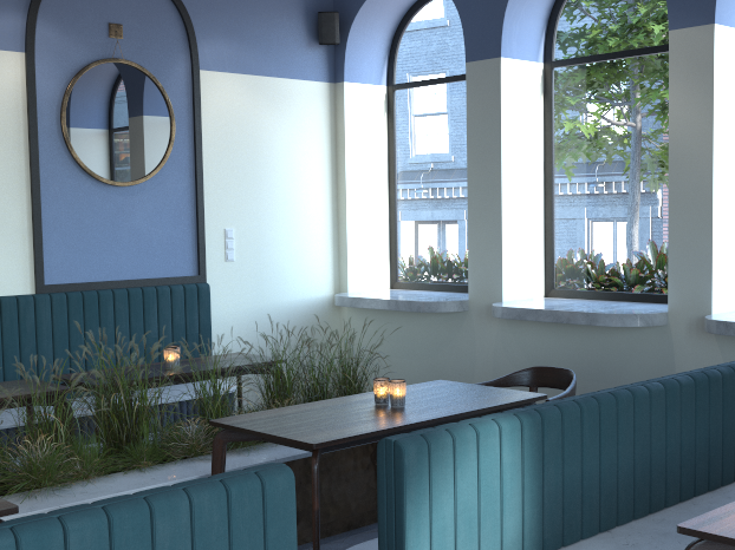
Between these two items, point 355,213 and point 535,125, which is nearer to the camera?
point 535,125

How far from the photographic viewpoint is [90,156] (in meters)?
7.00

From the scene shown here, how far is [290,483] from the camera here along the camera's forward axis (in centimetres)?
276

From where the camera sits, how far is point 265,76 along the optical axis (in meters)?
7.97

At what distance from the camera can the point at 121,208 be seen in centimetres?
718

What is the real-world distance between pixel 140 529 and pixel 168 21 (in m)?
5.54

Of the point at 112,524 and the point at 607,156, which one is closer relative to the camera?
the point at 112,524

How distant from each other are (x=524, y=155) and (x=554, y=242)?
68cm

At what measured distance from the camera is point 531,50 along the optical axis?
24.3 feet

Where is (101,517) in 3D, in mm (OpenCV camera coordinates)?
(-610, 556, 2395)

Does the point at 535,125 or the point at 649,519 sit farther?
the point at 535,125

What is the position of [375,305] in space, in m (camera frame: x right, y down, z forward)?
(0.06, 0.22, 7.79)

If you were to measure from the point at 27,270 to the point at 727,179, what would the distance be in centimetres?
437

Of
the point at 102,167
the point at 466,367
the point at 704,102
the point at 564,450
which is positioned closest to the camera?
the point at 564,450

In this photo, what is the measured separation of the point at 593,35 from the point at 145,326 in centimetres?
367

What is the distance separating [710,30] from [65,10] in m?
4.03

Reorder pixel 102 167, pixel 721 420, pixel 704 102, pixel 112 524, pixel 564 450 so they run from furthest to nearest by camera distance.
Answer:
pixel 102 167 → pixel 704 102 → pixel 721 420 → pixel 564 450 → pixel 112 524

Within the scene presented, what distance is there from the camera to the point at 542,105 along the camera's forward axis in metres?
7.52

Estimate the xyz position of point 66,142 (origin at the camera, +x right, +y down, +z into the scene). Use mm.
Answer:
(-1953, -863, 6864)

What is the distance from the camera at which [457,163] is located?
26.9 feet

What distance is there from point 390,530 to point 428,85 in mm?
5736

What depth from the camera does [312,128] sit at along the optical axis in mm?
8299

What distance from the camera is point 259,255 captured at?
314 inches
